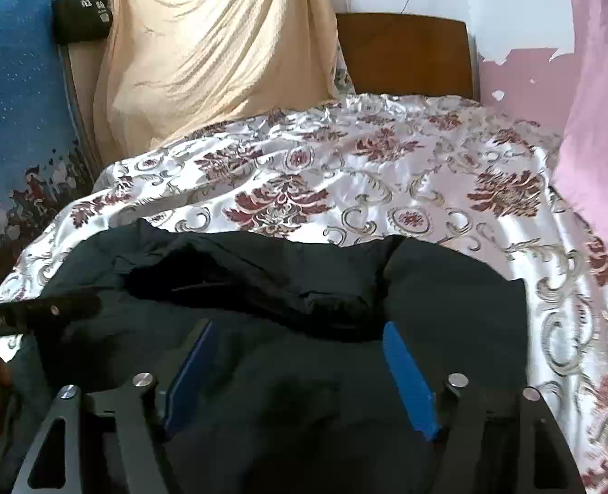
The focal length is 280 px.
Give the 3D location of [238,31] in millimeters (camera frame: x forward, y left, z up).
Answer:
(923, 276, 931)

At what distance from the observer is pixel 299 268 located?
0.204 meters

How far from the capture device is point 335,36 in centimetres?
109.5

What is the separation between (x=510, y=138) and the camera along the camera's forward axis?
20.92 inches

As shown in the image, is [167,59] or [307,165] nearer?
[307,165]

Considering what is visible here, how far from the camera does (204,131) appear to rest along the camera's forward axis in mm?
789

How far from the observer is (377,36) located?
1.093m

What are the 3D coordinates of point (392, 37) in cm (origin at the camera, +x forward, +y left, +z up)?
(108.1, -45.3, 106.5)

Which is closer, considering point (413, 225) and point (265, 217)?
point (413, 225)

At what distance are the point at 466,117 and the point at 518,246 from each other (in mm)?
711

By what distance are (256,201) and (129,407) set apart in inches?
15.87

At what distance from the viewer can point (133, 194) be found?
18.97 inches

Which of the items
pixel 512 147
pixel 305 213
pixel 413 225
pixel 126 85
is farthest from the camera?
pixel 126 85

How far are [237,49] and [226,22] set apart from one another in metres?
0.191

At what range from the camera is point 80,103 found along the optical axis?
0.888m

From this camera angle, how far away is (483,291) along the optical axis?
0.632ft

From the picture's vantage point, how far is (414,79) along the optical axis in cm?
117.8

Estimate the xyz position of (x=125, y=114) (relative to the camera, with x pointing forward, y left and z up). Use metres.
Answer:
(0.908, 0.745, 0.560)

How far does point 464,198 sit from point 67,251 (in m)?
0.672

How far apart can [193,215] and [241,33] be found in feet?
3.312

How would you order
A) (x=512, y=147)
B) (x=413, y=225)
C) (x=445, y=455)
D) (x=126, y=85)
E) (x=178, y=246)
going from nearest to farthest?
(x=445, y=455)
(x=178, y=246)
(x=413, y=225)
(x=512, y=147)
(x=126, y=85)

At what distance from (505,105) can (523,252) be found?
1.187 meters

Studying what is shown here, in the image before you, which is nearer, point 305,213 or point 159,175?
point 305,213
